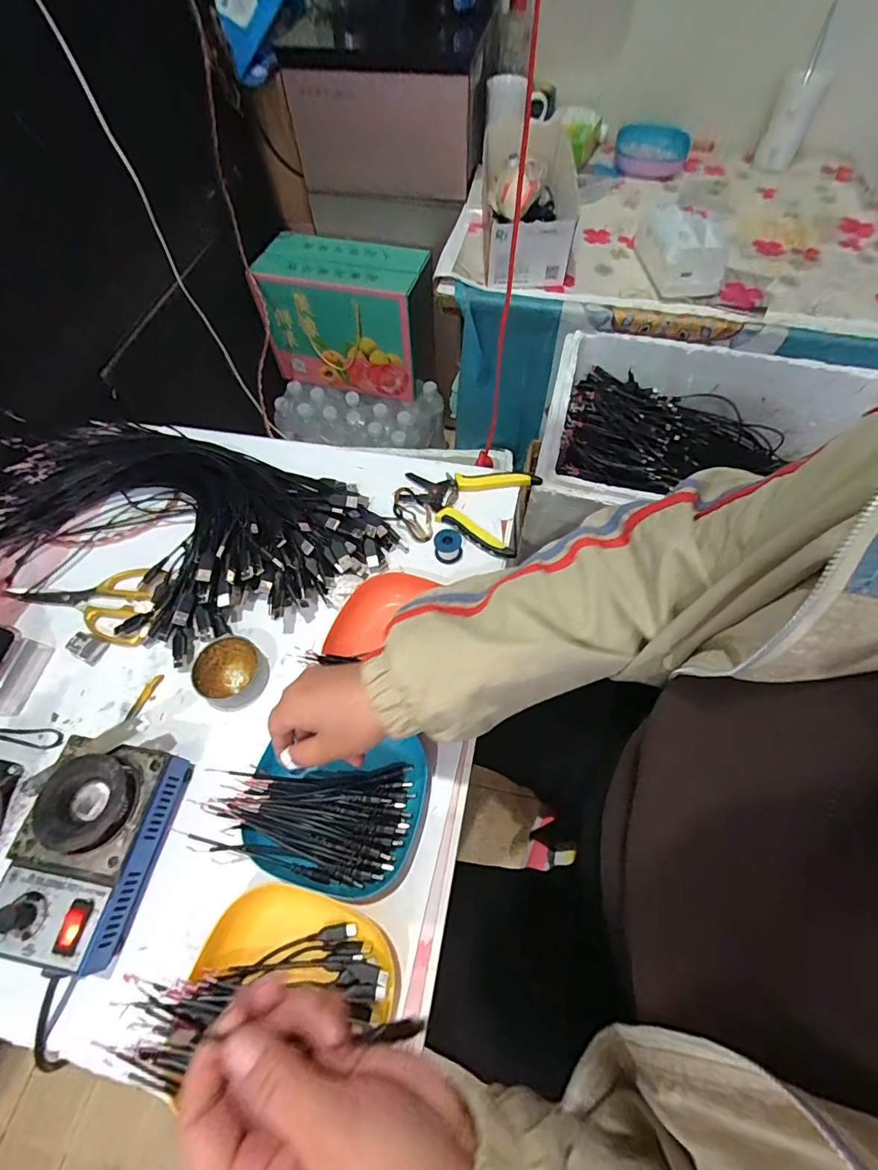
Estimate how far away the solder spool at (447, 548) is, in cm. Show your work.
Edge pixels: (447, 527), (447, 565)
Real size ≈ 4.2 cm
Size in the image = 565 - 527 = 38 px
Focal length ≈ 480 px
Distance = focal length · real size / size in the image = 480 · 4.2 / 38 = 53.1 cm
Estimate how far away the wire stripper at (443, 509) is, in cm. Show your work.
Edge pixels: (393, 511), (540, 482)
Real size ≈ 17.6 cm
Size in the image = √((540 - 393)² + (511 - 482)²) = 150 px
Distance = focal length · real size / size in the image = 480 · 17.6 / 150 = 56.3 cm
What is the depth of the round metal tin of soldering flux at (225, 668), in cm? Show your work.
Edge pixels: (190, 673), (269, 673)
Real size ≈ 7.7 cm
Size in the image = 269 - 190 = 79 px
Distance = focal length · real size / size in the image = 480 · 7.7 / 79 = 46.8 cm
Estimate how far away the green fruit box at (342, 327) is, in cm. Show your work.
Edge pixels: (252, 275), (431, 275)
Real size ≈ 37.9 cm
Size in the image = 431 - 252 = 179 px
Distance = focal length · real size / size in the image = 480 · 37.9 / 179 = 101.6 cm
